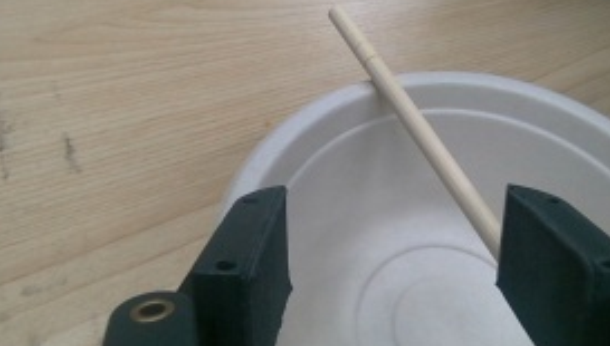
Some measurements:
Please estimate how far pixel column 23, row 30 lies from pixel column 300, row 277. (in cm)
Approximately 16.6 cm.

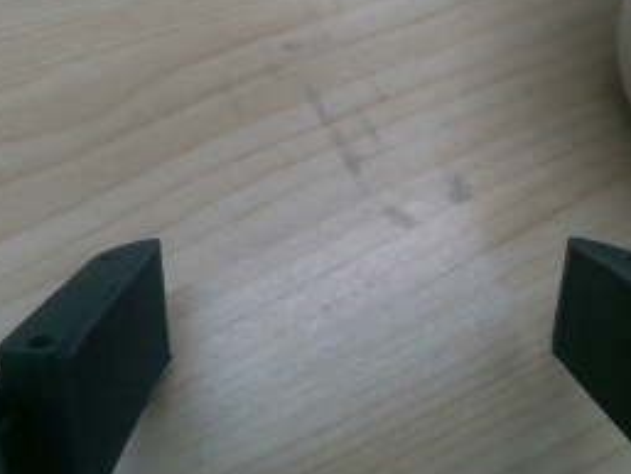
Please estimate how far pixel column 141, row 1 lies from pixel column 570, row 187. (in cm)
Approximately 12.2 cm.

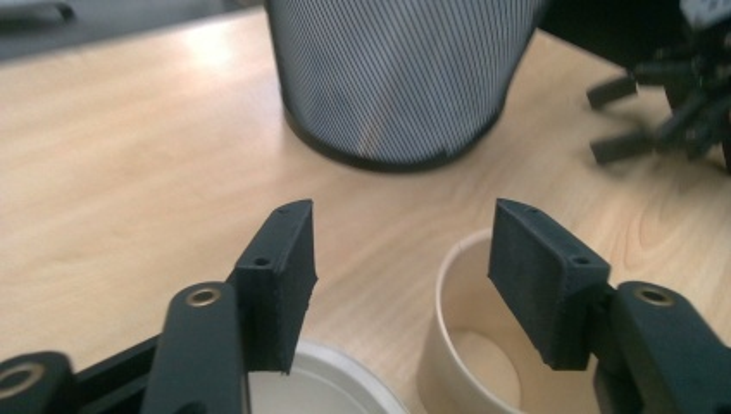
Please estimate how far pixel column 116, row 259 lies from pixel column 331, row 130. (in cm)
Approximately 16.1 cm.

